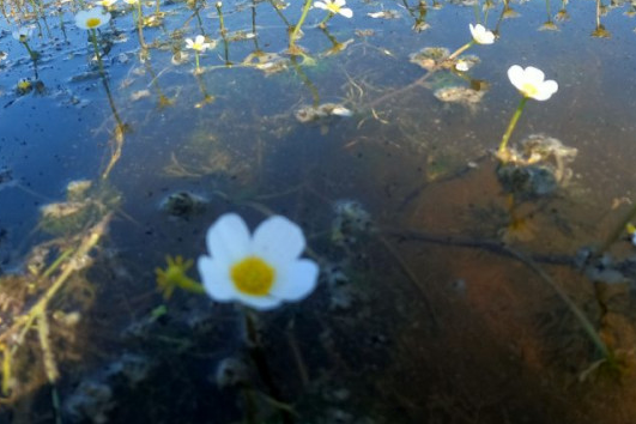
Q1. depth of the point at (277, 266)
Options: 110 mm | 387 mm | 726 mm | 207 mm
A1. 110 mm

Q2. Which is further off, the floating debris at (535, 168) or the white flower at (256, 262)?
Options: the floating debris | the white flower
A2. the floating debris

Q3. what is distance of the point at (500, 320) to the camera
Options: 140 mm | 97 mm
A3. 140 mm

